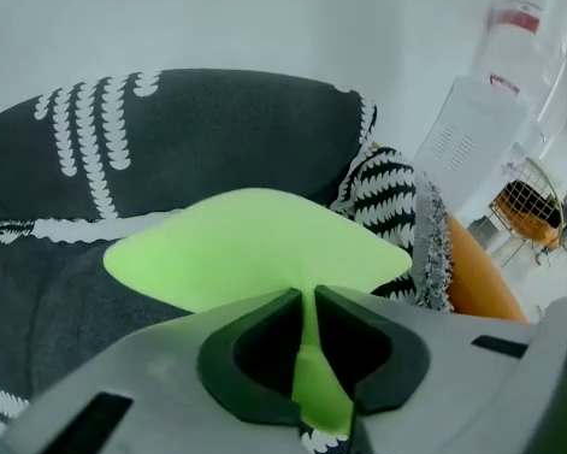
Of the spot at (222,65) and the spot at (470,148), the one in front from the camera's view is the spot at (222,65).
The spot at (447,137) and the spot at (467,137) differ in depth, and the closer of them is the spot at (467,137).
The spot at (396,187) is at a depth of 32.8 centimeters.
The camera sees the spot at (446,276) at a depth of 22.2 centimeters.
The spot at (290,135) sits 32.9 centimeters from the camera.
